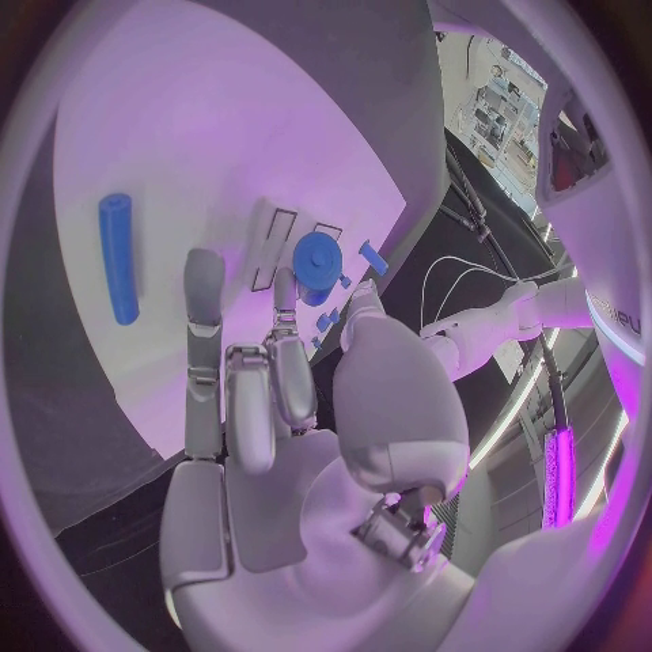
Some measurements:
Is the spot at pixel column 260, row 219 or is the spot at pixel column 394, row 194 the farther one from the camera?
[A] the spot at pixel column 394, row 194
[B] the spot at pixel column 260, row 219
A
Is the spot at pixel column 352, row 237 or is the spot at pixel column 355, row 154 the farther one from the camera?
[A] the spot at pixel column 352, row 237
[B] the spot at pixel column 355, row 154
A
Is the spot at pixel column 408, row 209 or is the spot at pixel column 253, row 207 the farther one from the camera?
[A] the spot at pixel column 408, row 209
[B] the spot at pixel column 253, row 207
A
